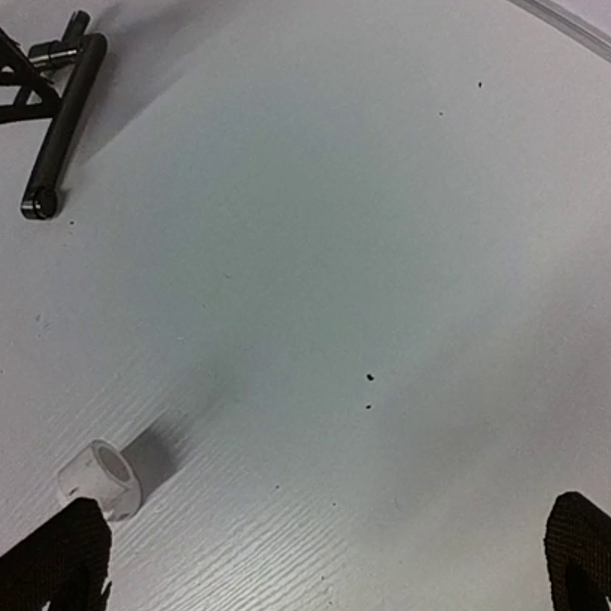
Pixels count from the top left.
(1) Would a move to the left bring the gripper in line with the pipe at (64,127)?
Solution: yes
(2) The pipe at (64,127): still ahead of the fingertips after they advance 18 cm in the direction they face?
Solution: yes
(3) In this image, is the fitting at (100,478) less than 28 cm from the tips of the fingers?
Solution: yes
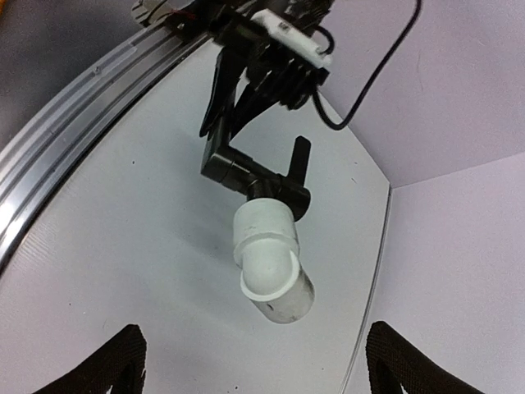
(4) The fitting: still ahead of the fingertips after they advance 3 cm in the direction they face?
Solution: yes
